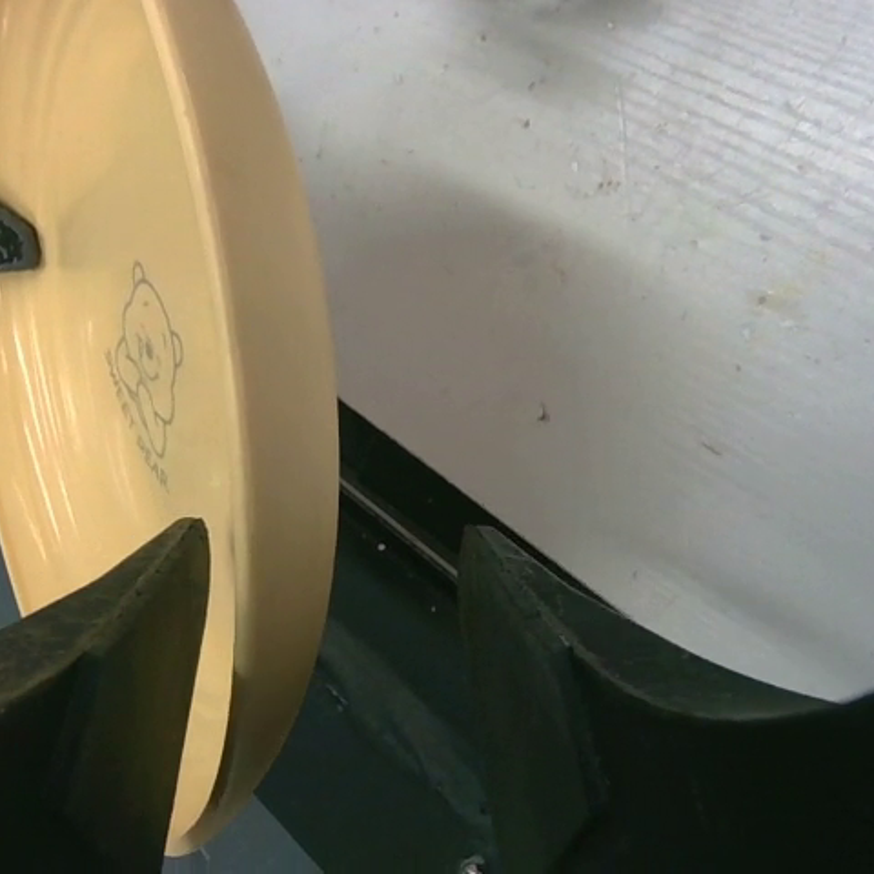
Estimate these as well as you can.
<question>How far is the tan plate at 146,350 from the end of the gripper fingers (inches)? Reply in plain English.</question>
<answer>The straight-line distance between the gripper tips and the tan plate at 146,350 is 2.8 inches.</answer>
